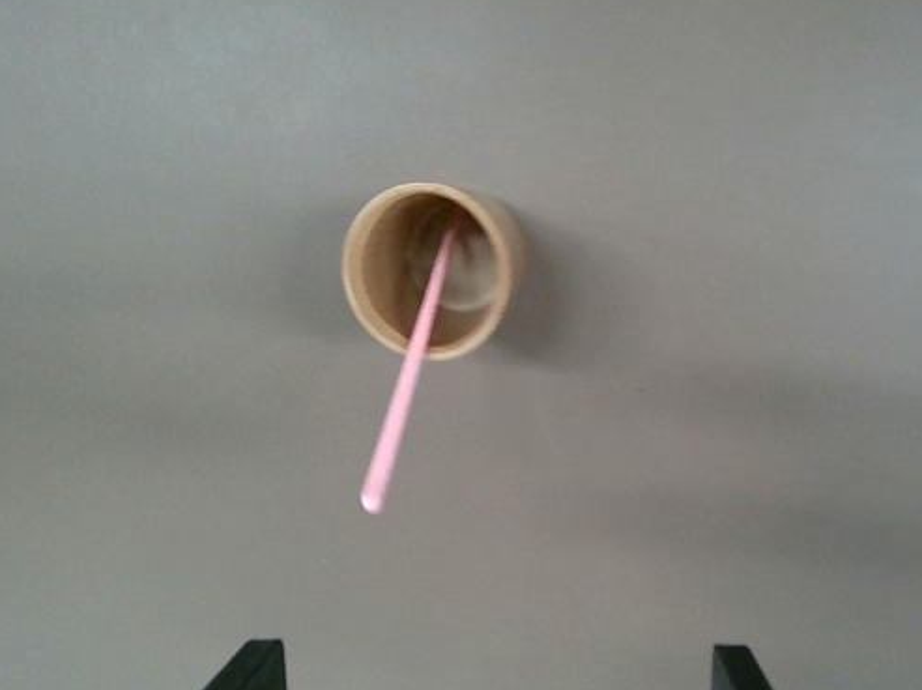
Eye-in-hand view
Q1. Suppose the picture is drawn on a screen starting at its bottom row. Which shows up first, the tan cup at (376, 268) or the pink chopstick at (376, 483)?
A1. the pink chopstick

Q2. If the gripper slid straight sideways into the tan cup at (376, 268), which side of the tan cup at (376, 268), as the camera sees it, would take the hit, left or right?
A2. right

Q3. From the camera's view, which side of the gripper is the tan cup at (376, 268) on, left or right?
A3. left

